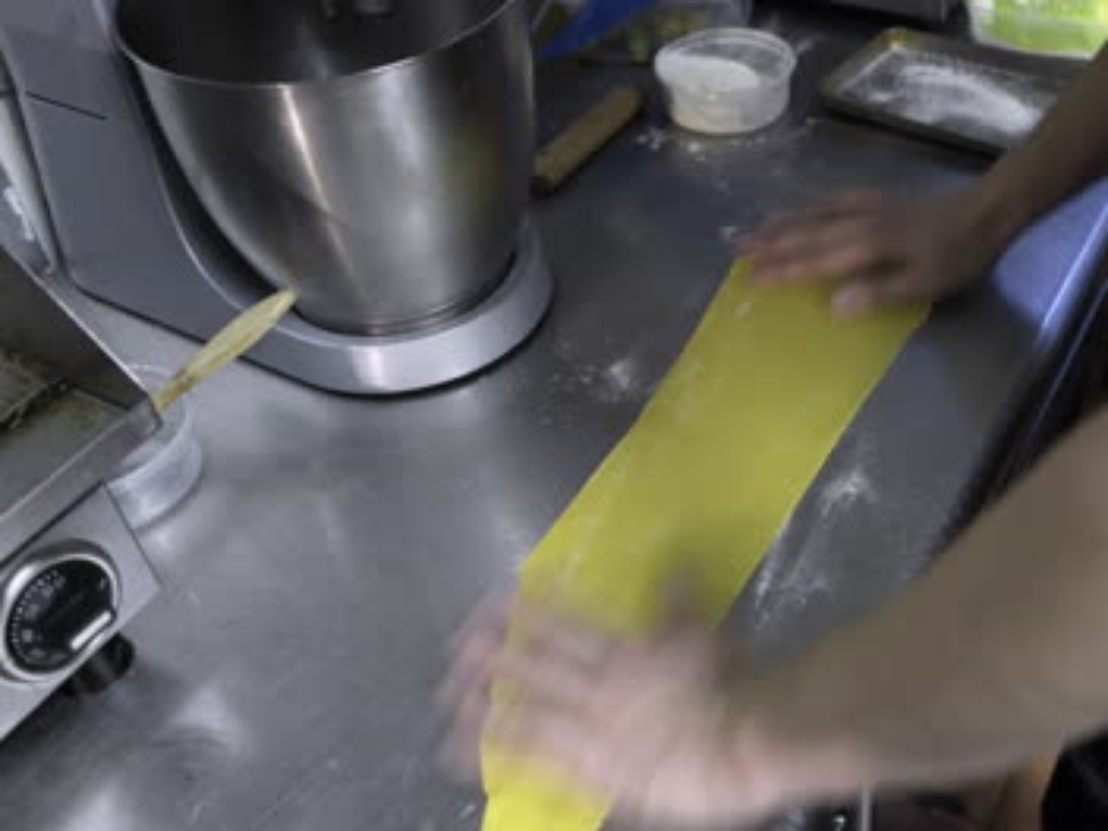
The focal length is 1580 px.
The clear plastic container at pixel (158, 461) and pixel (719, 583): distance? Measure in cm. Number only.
34.4
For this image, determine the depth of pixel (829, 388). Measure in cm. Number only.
99.3
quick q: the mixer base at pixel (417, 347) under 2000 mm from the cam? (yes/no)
Yes.
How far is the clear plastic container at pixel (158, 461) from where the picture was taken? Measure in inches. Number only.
36.9
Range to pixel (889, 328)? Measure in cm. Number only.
102.4
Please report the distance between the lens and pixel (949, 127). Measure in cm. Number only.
118.2
